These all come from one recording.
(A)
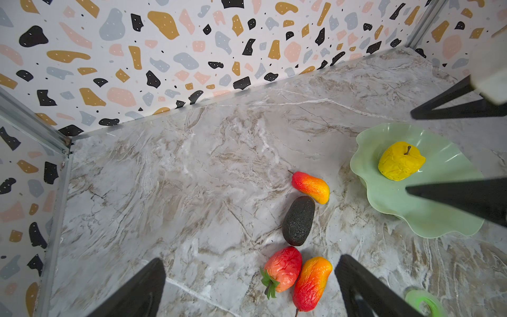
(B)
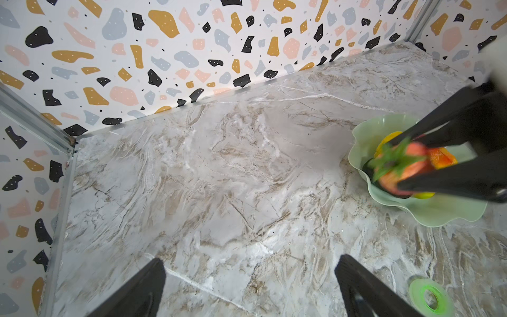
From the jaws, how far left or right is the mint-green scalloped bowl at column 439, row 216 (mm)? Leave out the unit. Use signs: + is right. 313
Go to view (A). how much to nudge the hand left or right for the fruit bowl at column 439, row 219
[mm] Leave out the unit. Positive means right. 339
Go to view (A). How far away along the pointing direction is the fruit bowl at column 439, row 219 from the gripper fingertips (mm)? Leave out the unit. 176
